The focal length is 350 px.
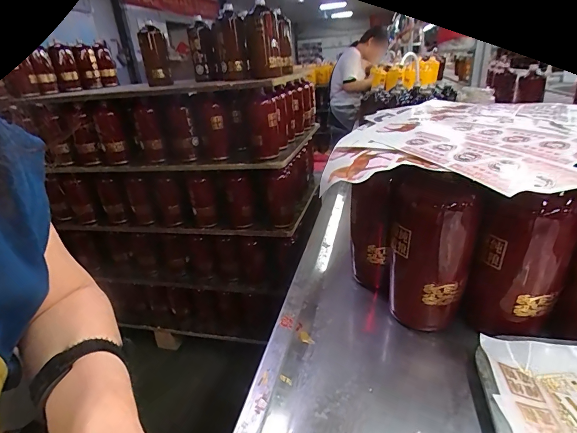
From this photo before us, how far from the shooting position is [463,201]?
0.33 m

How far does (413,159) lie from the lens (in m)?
0.34

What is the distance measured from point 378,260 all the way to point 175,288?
1.01 m

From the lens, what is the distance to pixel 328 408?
315mm

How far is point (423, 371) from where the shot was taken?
34.7 cm

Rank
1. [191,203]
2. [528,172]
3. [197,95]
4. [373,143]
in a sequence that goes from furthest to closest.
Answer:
[191,203] → [197,95] → [373,143] → [528,172]

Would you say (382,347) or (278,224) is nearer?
(382,347)

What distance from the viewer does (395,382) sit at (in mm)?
337

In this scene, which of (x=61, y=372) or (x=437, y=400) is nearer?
(x=61, y=372)

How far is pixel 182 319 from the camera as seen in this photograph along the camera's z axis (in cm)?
128.9

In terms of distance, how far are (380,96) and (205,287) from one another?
843 millimetres

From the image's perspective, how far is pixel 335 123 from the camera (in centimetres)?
274.8

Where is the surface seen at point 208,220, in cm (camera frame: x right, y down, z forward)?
(-24.2, 1.1, 106.2)

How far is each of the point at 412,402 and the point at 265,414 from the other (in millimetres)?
132

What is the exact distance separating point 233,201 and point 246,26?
48.2 centimetres

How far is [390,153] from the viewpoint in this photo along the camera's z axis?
0.37 metres

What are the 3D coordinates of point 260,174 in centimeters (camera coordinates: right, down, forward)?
(-8.2, -12.3, 102.9)

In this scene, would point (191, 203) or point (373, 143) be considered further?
point (191, 203)

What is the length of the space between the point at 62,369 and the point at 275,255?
0.87m

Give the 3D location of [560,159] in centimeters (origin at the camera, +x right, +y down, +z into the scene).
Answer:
(22.8, -4.8, 29.7)

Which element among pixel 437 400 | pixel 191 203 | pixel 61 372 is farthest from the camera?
pixel 191 203

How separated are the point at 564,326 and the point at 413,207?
0.19m

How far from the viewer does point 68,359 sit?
0.24 metres
